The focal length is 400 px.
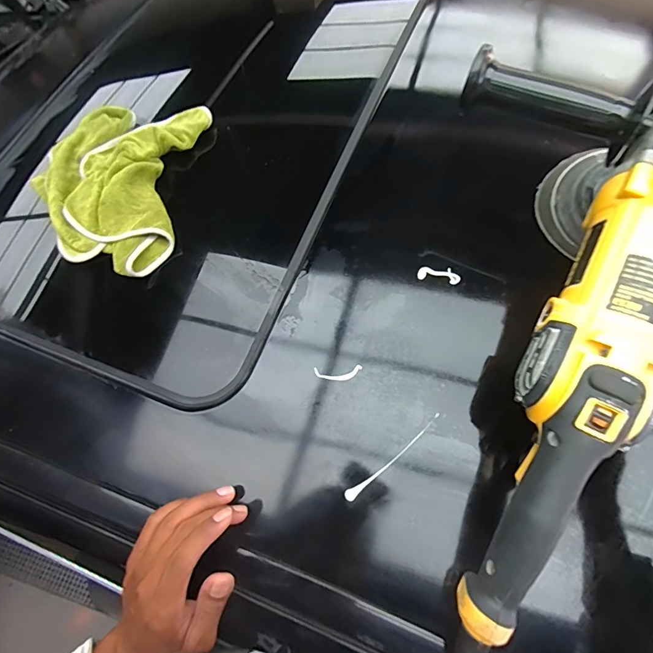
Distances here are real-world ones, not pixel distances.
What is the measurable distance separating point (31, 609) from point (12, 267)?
1.356 meters

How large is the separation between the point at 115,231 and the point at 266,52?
1.584 meters

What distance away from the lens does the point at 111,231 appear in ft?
1.521

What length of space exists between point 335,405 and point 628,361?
0.227 m

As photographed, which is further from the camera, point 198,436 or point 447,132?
point 447,132

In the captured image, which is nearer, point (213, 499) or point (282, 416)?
point (213, 499)

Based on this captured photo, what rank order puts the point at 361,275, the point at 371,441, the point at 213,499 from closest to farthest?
1. the point at 213,499
2. the point at 371,441
3. the point at 361,275

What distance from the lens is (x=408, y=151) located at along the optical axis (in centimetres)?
48.2

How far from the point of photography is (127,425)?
1.300ft

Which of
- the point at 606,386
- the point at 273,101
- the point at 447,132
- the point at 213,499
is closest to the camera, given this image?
the point at 606,386

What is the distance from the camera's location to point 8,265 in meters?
0.996

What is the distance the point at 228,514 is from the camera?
0.302 meters

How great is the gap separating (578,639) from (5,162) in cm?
94.6

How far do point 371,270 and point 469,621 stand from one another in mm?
309

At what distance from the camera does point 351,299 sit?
0.414 m

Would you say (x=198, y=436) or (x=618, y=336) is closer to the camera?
(x=618, y=336)

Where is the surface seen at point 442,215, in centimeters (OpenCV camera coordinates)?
(12.9, -12.2, 44.1)

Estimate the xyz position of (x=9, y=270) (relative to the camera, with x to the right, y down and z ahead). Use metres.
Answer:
(-0.800, -0.140, 1.000)

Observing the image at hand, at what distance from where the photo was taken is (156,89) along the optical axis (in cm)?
134.9

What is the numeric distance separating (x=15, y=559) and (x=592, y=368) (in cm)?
202.7

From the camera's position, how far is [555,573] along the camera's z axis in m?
0.464

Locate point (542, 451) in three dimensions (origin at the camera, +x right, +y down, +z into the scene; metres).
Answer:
(0.152, 0.088, 0.282)

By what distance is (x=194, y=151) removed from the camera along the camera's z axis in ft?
1.744
